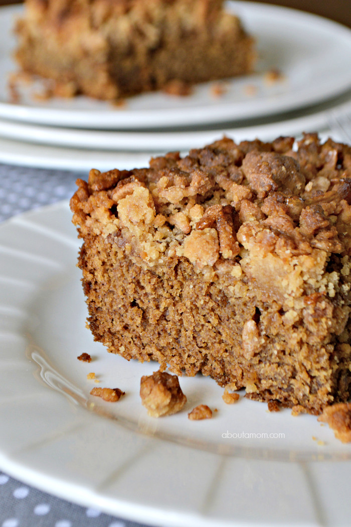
### For this image, determine the depth of the crumb fragment near [161, 394]. Roughly is fine.
Its depth is about 0.24 metres.

### Next, the distance between the crumb fragment near [161, 394] and pixel [325, 319]. Roughly is fine.
Best guess: 0.05 metres.

### Between pixel [312, 259] and pixel [204, 316], what's the distance? Roughly is fine.
roughly 0.04 metres

### Estimate depth: pixel [312, 259]. Roughly is fine.
About 0.23 metres.

### Let me know whether pixel [325, 319] is farther from the camera than 0.4 metres. Answer yes or no.
No.

### Let me know the depth of pixel [153, 213]. Roughly is fine.
It's roughly 0.25 metres from the lens.

### From the camera, how far is pixel [204, 316]? Roughly is fine.
It's 0.25 metres away.

